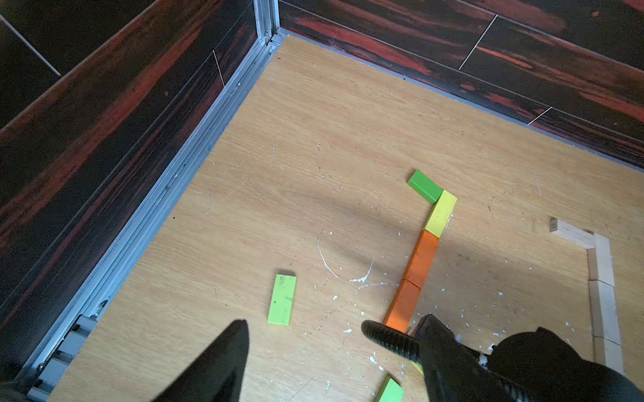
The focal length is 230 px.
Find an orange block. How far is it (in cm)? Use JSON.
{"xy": [423, 254], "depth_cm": 37.3}
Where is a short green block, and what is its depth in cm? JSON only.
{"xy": [387, 390], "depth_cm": 30.2}
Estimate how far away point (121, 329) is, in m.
0.294
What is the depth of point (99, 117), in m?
0.277
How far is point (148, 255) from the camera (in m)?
0.328
